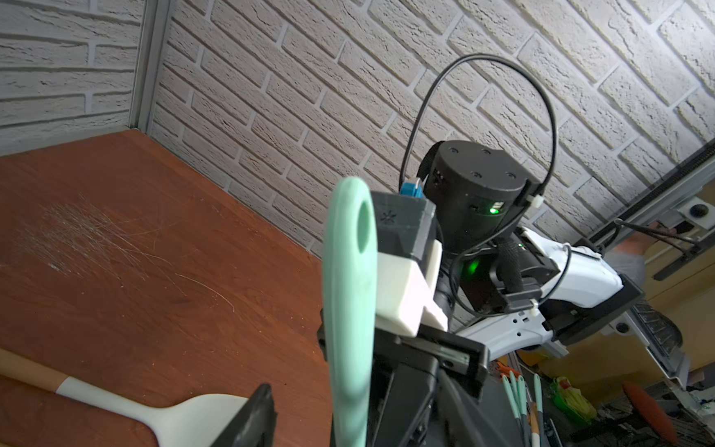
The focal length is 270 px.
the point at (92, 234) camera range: 44 centimetres
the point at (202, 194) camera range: 63 centimetres
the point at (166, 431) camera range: 32 centimetres
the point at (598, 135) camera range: 53 centimetres
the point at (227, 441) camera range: 6 centimetres
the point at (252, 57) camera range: 58 centimetres
